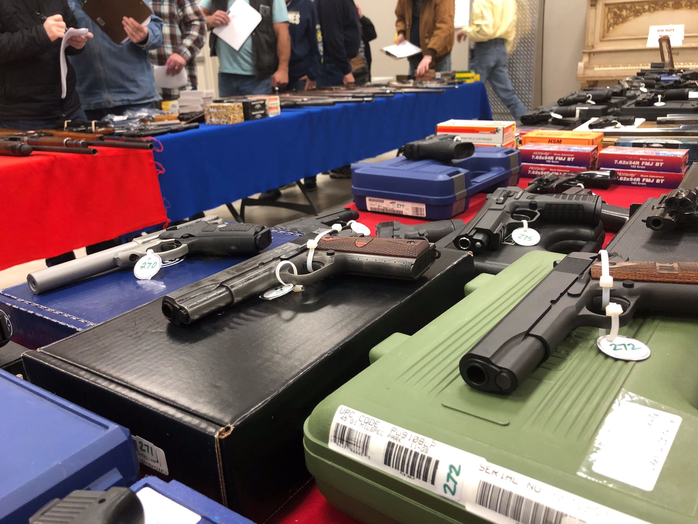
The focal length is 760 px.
For the 1911 pistol with wood grip at [298, 253] and the white zip tie at [605, 284], which is farther from the camera? -> the 1911 pistol with wood grip
i need the depth for the white round price tag at [623, 348] -> 439 mm
Is the checkered wood grip at [375, 246] set back farther from the camera than the white paper at [634, 444]? -> yes
What's the range from the camera to pixel [628, 412]? -> 393 mm
